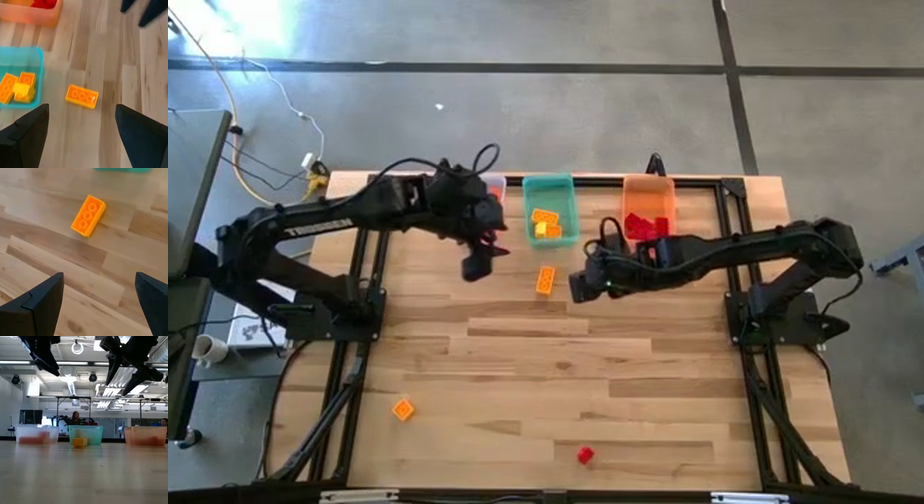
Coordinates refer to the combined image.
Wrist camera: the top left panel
What distance is the block at column 81, row 97 from the robot's fingertips in millimeters? Tell me briefly. Answer: 216 millimetres, roughly.
